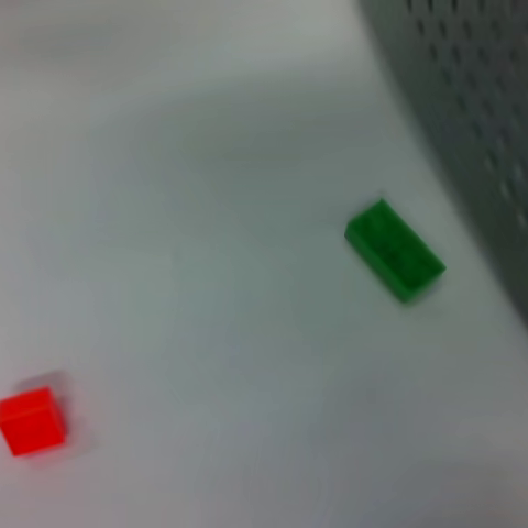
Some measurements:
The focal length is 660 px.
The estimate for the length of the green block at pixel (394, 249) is 0.033 m.
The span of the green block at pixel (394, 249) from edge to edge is 0.019 m.
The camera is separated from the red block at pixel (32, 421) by 0.198 m.
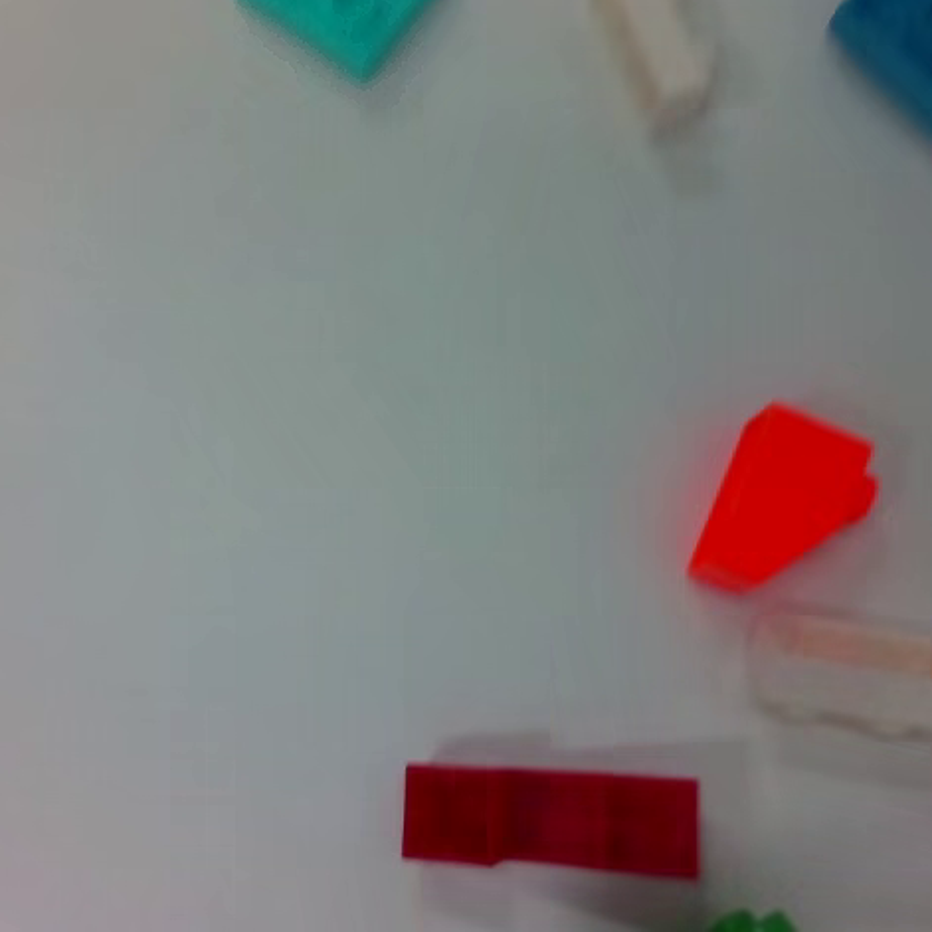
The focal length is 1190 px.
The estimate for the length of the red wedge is 0.030 m.
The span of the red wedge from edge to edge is 0.020 m.
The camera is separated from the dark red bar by 0.197 m.
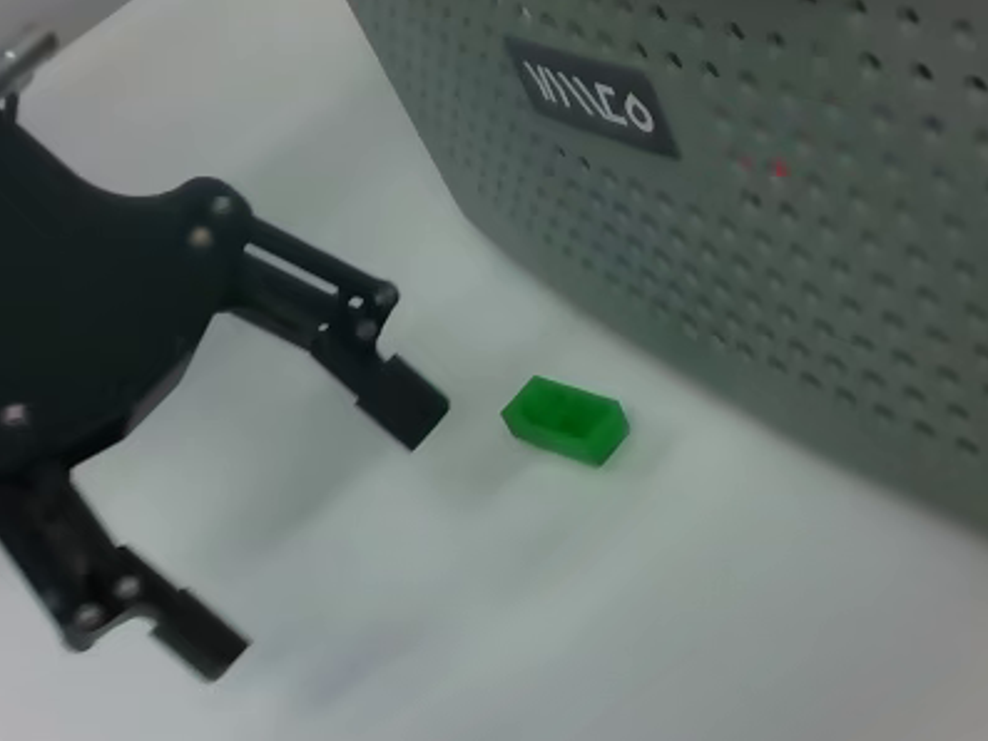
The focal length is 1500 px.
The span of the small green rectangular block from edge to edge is 0.018 m.
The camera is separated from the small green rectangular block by 0.391 m.
